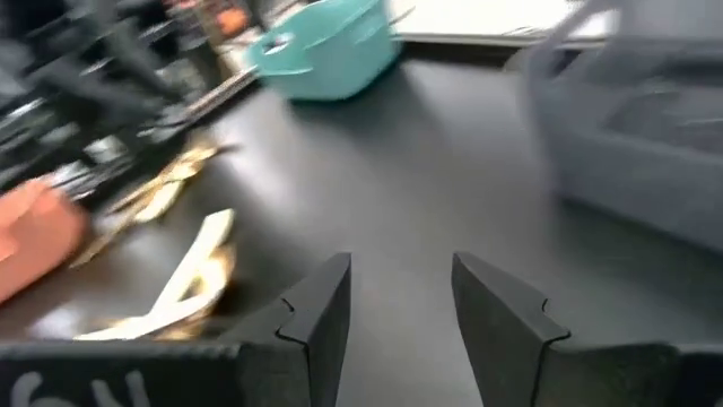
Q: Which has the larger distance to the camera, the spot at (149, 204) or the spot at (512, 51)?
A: spot at (149, 204)
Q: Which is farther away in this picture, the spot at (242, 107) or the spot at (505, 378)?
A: spot at (242, 107)
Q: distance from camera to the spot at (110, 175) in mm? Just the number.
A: 614
